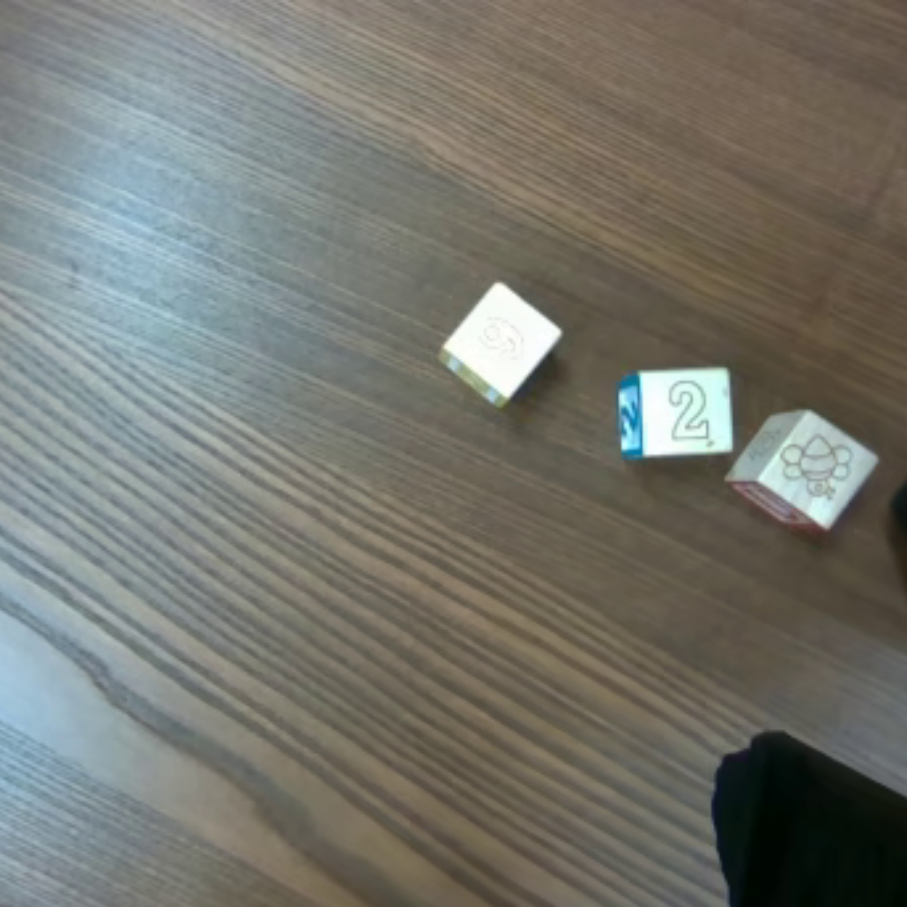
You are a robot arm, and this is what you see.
In image coordinates, the gripper lies on the following side of the plain cube @ (x=503, y=339): left.
Left/right direction to push the picture cube @ (x=805, y=466) to the plain cube @ (x=503, y=339): left.
